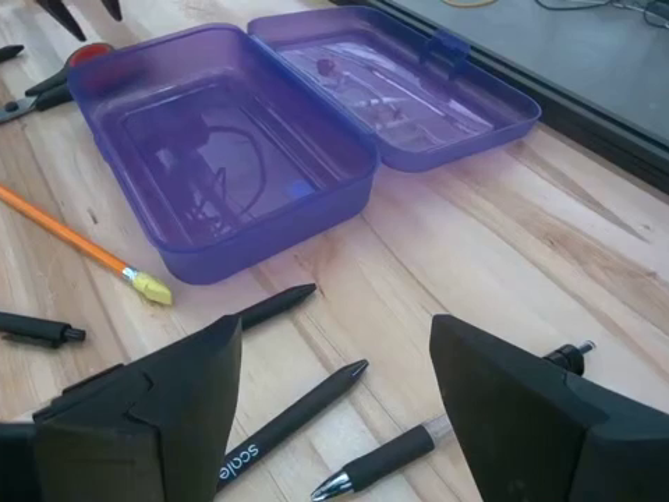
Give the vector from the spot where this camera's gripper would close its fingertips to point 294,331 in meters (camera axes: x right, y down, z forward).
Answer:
(-0.022, 0.021, 0.120)

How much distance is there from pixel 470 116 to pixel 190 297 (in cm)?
24.7

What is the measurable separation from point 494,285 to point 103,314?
210 millimetres

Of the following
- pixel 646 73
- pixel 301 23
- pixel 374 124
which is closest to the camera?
pixel 374 124

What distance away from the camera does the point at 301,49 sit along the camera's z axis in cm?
40.3

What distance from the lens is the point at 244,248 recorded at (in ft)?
0.775

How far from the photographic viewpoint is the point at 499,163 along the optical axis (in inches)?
12.51

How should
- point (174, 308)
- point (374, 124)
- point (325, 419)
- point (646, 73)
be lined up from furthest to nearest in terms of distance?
point (646, 73) → point (374, 124) → point (174, 308) → point (325, 419)

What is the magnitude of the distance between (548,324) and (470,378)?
171 mm

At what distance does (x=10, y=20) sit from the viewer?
0.444 meters

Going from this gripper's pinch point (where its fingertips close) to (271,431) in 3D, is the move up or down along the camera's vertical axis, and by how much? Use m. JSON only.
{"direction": "down", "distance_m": 0.058}

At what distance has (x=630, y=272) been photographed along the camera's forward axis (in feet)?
0.859

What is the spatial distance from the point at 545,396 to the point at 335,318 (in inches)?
6.67

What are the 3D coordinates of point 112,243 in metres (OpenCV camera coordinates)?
(-0.133, -0.005, 0.261)

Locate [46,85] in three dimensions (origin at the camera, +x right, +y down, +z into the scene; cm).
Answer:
(-23.6, -13.6, 35.2)

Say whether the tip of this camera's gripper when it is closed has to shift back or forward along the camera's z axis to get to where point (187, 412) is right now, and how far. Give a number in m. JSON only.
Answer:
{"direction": "back", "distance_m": 0.044}

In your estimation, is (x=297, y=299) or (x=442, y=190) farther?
(x=442, y=190)

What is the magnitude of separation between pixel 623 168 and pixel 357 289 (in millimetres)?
207

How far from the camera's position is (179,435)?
0.062m

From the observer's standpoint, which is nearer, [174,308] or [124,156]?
[174,308]

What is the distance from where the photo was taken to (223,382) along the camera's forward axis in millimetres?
85

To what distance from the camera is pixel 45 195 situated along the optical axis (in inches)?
11.19

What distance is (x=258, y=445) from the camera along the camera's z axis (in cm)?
18.7

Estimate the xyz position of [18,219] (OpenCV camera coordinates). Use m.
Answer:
(-0.200, -0.020, 0.270)

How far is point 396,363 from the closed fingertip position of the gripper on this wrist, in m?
0.120

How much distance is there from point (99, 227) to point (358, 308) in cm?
16.6
